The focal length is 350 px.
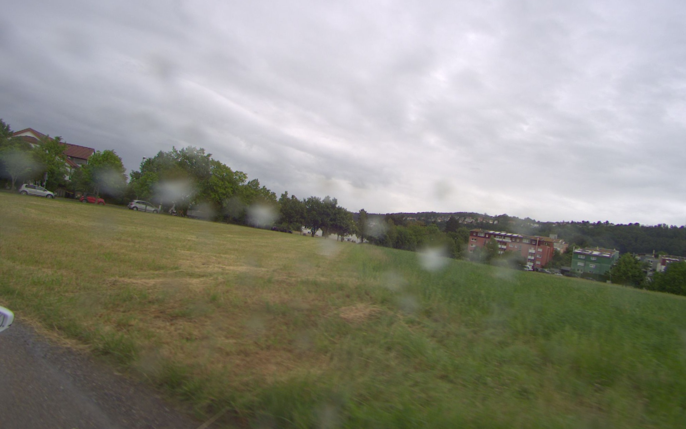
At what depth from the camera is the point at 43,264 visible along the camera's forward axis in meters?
6.52

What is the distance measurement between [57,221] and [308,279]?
13.8 m

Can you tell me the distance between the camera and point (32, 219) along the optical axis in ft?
44.6

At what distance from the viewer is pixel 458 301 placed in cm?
634

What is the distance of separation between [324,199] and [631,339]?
7101 centimetres

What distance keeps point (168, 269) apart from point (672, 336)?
9.41 meters

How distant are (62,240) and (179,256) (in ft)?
9.52

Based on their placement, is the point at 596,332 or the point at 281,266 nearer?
the point at 596,332

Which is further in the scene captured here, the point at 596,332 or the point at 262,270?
the point at 262,270

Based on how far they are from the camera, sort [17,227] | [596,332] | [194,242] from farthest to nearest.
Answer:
[194,242] > [17,227] > [596,332]

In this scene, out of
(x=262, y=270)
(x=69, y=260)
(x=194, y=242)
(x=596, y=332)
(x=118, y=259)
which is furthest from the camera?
(x=194, y=242)

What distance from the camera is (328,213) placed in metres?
72.8

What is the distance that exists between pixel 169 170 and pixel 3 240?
1916 inches

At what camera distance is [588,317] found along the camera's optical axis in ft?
20.4

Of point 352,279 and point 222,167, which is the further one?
point 222,167

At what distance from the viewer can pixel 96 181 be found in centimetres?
4538

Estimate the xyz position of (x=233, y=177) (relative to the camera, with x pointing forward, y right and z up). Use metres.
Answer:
(57.61, -18.14, 7.32)

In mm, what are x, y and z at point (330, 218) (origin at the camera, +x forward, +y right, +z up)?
(72603, -2845, 1127)

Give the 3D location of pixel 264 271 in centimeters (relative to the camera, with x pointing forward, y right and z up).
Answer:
(892, -201, -114)

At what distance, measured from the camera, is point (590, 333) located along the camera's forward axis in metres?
5.76

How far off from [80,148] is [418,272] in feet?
262

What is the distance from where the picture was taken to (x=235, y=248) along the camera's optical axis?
48.5ft

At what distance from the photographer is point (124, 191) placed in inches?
2589
